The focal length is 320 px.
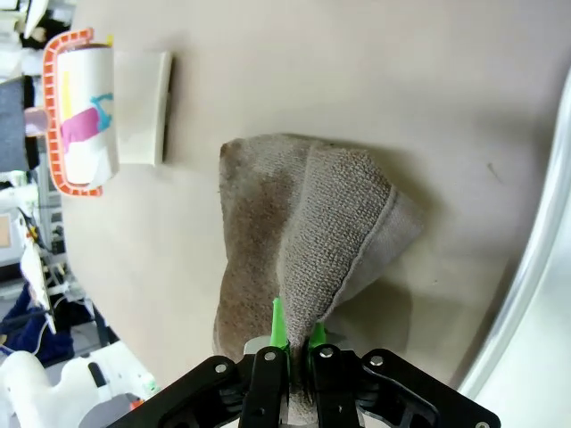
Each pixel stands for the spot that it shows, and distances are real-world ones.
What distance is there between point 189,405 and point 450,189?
142 millimetres

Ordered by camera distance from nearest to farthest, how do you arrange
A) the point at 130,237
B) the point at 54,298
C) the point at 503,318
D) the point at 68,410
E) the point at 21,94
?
the point at 503,318, the point at 21,94, the point at 130,237, the point at 68,410, the point at 54,298

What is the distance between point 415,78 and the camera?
14.4 centimetres

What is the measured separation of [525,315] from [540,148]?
0.257ft

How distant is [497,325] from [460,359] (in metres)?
0.050

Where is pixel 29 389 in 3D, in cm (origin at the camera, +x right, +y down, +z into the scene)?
(-49.5, 32.7, 42.7)

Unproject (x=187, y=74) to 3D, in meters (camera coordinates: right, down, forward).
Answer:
(-0.084, -0.125, 0.253)

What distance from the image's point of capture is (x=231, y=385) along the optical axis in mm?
92

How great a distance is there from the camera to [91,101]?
199mm

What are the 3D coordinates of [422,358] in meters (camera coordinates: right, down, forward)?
(0.078, 0.080, 0.165)

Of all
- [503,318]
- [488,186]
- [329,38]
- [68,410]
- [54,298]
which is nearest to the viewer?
[503,318]

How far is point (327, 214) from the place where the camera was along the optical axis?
13.0 centimetres

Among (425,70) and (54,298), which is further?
(54,298)

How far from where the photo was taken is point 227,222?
0.198 metres

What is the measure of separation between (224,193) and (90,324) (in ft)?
9.435

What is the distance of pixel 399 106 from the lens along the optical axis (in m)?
0.153

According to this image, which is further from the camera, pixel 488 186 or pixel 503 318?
pixel 488 186

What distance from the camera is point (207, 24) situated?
23.0 cm

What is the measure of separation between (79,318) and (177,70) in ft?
8.481

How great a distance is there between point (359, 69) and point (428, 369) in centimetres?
17.4

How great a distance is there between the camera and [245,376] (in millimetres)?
97

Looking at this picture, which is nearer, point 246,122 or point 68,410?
point 246,122

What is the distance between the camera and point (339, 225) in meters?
0.127
